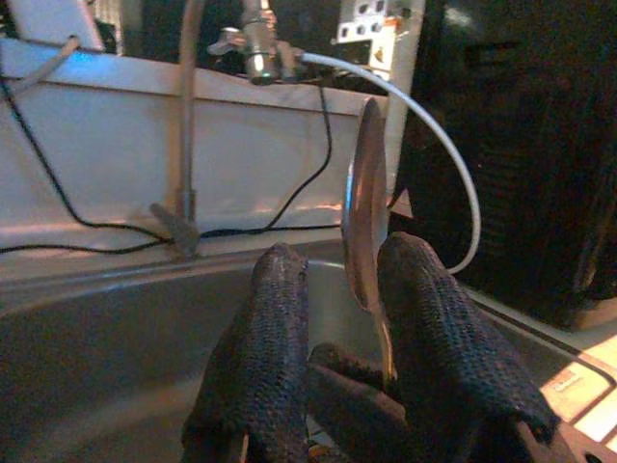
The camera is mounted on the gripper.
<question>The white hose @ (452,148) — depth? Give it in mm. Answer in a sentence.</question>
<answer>In camera coordinates, the white hose @ (452,148) has a depth of 375 mm.</answer>
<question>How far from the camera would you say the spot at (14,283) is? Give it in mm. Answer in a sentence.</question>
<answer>Measured from the camera, the spot at (14,283) is 378 mm away.</answer>
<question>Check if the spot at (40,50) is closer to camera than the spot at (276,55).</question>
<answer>no</answer>
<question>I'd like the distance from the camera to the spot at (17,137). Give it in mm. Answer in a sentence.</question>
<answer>The spot at (17,137) lies at roughly 380 mm from the camera.</answer>
